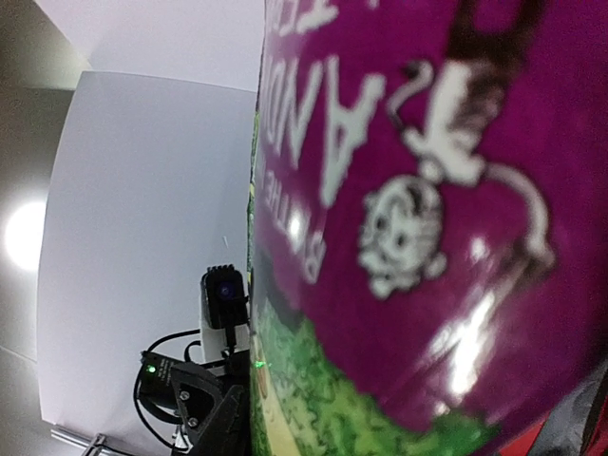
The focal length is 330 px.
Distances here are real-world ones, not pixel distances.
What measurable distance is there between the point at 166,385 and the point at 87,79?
82.7 centimetres

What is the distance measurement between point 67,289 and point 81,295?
0.044 metres

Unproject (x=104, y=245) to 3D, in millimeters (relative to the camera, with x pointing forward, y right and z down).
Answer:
(722, -483, 42)

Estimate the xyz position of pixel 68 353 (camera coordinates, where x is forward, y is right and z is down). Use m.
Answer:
(0.703, -0.626, 0.342)

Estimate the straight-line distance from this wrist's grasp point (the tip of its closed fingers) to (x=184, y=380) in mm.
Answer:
176

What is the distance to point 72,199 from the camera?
707mm

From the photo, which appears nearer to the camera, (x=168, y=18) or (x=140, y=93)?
(x=168, y=18)

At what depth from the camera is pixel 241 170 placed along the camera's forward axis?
2.518ft

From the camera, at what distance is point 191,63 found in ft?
2.127

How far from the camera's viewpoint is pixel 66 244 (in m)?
0.706

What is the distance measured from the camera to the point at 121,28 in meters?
0.513

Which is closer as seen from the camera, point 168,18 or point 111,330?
point 168,18

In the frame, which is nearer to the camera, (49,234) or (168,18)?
(168,18)

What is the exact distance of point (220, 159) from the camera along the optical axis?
29.93 inches

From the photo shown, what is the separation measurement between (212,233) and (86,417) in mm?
675

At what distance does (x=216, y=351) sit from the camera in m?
0.286

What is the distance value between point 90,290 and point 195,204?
36.0 centimetres

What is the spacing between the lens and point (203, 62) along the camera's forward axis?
25.10 inches

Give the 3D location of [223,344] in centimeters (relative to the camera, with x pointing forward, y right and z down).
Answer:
(28.7, -6.8, 10.7)

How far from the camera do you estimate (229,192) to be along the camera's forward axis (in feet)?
2.504

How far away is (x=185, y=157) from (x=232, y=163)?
11.6 centimetres

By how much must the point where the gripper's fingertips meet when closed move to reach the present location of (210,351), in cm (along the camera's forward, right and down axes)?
(19.3, -8.4, 6.5)

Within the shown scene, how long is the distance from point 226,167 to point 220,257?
0.215 m

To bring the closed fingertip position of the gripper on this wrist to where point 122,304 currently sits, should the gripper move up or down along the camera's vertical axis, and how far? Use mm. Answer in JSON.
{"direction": "down", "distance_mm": 139}
